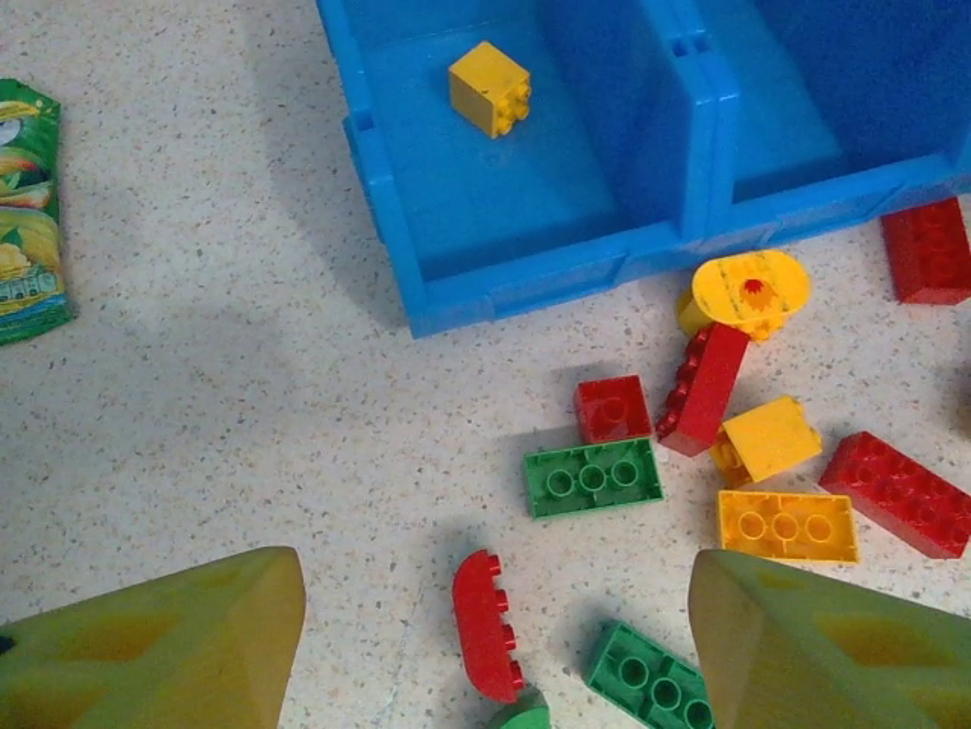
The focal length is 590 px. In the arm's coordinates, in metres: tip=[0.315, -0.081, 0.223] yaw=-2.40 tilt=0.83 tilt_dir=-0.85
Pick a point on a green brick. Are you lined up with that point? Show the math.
Green brick: at (609, 474)
Spot straight below the gripper: (484, 585)
Gap right in the picture ~ 0.061 m
Gap up in the picture ~ 0.052 m
Picture right, in the arm's axes = (cos(yaw), sin(yaw)) = (cos(-2.40), sin(-2.40)) = (-0.737, -0.675)
Picture up, in the arm's axes = (-sin(yaw), cos(yaw)) = (0.675, -0.737)
Move = gap right * picture right + gap up * picture up = 0.061 * (-0.737, -0.675) + 0.052 * (0.675, -0.737) = (-0.010, -0.079) m
New position = tip + move = (0.315, -0.081) + (-0.010, -0.079) = (0.305, -0.160) m
Distance to move = sqrt((-0.010)**2 + (-0.079)**2) = 0.080 m
Lined up (within 0.02 m)? 0.080 >= 0.02, so no
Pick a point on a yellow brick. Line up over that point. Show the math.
Yellow brick: at (490, 90)
Spot straight below the gripper: (484, 585)
Gap right in the picture ~ 0.001 m
Gap up in the picture ~ 0.275 m
Picture right, in the arm's axes = (cos(yaw), sin(yaw)) = (cos(-2.40), sin(-2.40)) = (-0.737, -0.675)
Picture up, in the arm's axes = (-sin(yaw), cos(yaw)) = (0.675, -0.737)
Move = gap right * picture right + gap up * picture up = 0.001 * (-0.737, -0.675) + 0.275 * (0.675, -0.737) = (0.185, -0.203) m
New position = tip + move = (0.315, -0.081) + (0.185, -0.203) = (0.500, -0.284) m
Distance to move = sqrt(0.185**2 + (-0.203)**2) = 0.275 m
Already lined up (within 0.02 m)? 0.275 >= 0.02, so no
